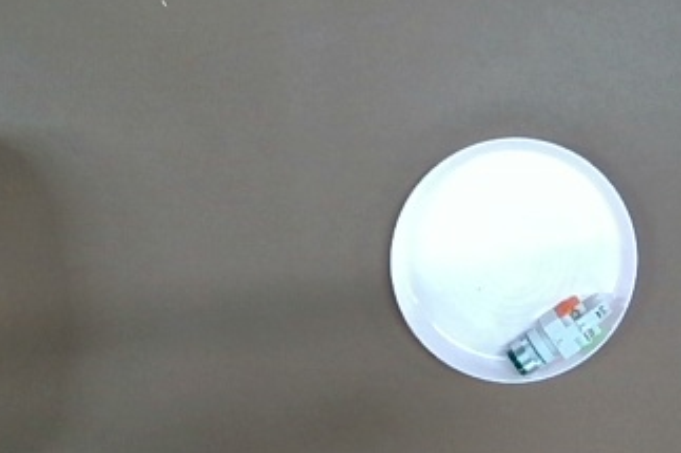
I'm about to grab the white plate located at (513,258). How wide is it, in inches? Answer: 7.3
